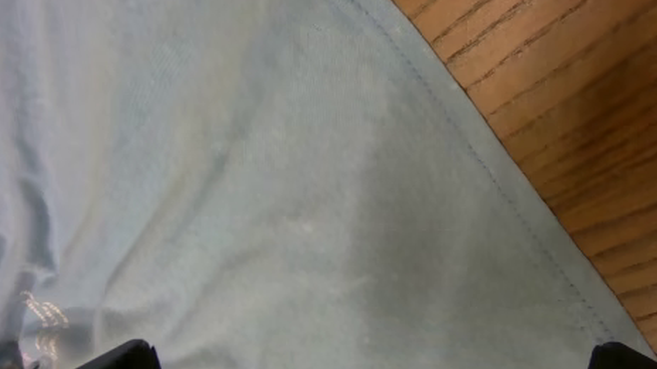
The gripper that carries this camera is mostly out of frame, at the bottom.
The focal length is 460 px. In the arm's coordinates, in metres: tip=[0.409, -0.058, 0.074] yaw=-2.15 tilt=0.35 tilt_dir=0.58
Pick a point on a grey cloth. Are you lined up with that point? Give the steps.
Grey cloth: pixel (227, 187)
Where the gripper would land: (444, 231)
Error right in the picture ≈ -0.095 m
Error up in the picture ≈ 0.007 m
Picture right, in the arm's axes = (cos(yaw), sin(yaw)) = (cos(-2.15), sin(-2.15)) = (-0.547, -0.837)
Picture up, in the arm's axes = (-sin(yaw), cos(yaw)) = (0.837, -0.547)
Move = error right × picture right + error up × picture up = -0.095 × (-0.547, -0.837) + 0.007 × (0.837, -0.547) = (0.058, 0.076) m
Target = tip + move = (0.409, -0.058) + (0.058, 0.076) = (0.467, 0.018) m
Distance to move = √(0.058² + 0.076²) = 0.096 m
Lined up (within 0.02 m)? 0.096 ≥ 0.02, so no
